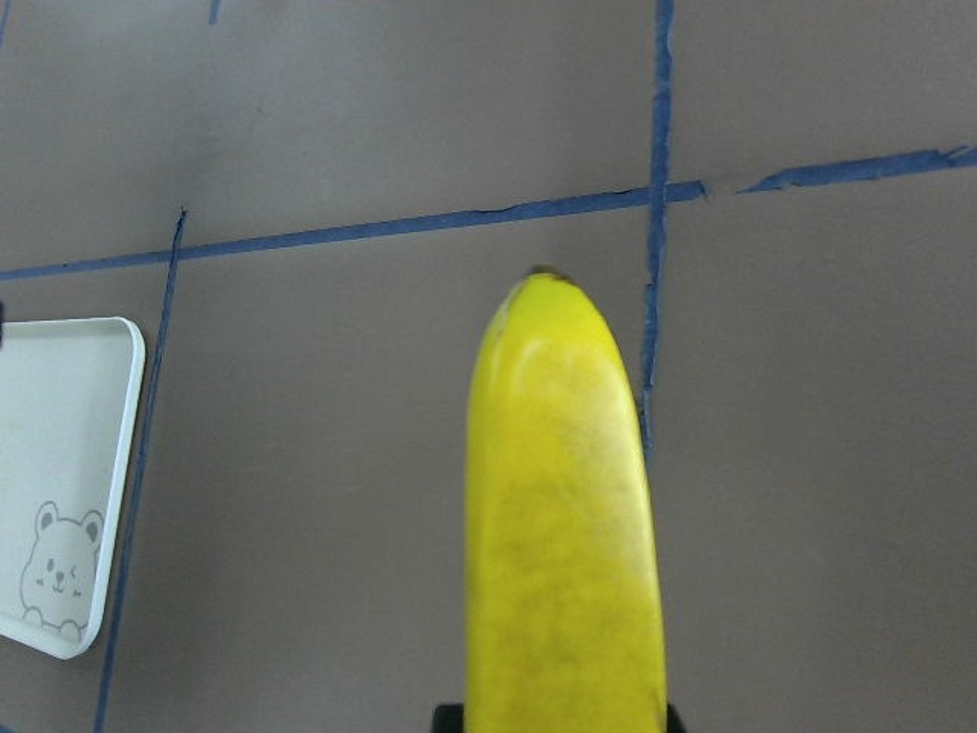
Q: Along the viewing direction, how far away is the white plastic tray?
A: roughly 61.5 cm
